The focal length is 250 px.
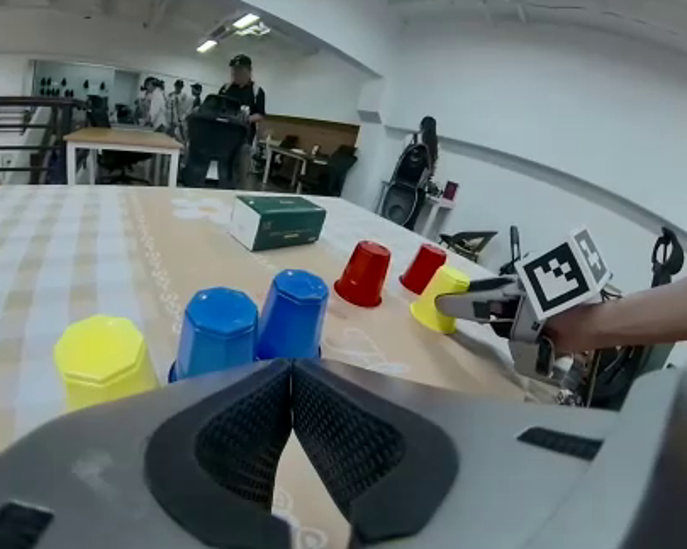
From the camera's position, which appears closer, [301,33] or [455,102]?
[301,33]

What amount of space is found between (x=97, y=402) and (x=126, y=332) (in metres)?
0.04

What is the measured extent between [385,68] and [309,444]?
12.401 feet

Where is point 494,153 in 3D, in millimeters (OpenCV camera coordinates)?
(1682, -1232, 2495)

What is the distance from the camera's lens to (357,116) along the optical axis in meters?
3.37

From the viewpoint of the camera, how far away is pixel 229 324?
0.467ft

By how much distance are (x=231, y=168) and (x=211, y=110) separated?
19.68 inches

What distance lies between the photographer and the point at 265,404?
0.289 feet

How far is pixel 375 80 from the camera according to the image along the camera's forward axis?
2845mm

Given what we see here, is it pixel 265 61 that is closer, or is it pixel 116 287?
pixel 116 287

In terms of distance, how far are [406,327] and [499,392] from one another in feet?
0.46

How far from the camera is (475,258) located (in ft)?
8.88

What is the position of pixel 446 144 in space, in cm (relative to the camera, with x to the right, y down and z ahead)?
(127.3, -147.0, 278.2)

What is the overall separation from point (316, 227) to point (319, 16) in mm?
2760

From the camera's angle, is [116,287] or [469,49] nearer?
[116,287]

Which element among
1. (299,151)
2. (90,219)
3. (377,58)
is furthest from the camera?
(299,151)

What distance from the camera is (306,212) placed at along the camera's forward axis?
43.5 centimetres

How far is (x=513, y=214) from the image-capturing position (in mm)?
2533

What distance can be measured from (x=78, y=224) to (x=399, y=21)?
13.394 feet

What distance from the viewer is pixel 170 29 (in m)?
3.09

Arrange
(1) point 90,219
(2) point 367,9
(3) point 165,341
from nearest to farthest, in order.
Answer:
(3) point 165,341 → (1) point 90,219 → (2) point 367,9

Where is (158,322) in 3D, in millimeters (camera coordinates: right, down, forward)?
(-173, 52, 205)

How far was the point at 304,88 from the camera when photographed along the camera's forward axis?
384.5cm
